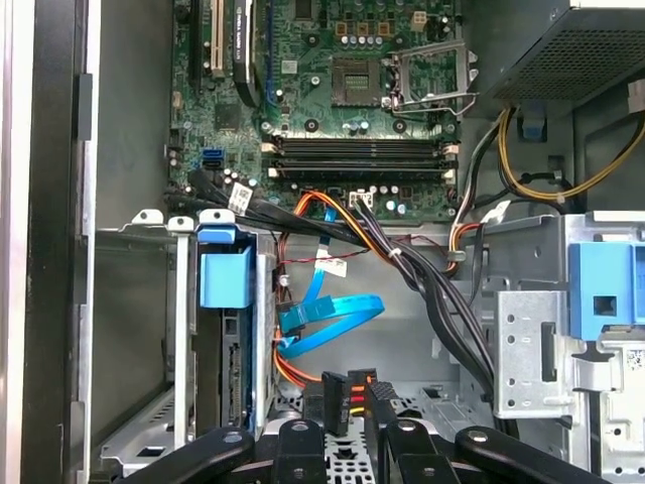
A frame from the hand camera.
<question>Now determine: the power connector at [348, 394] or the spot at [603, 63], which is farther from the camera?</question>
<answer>The spot at [603, 63].</answer>
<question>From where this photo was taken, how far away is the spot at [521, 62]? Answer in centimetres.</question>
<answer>About 25.4 cm.</answer>
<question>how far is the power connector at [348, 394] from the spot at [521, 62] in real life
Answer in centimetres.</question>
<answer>About 23.2 cm.</answer>
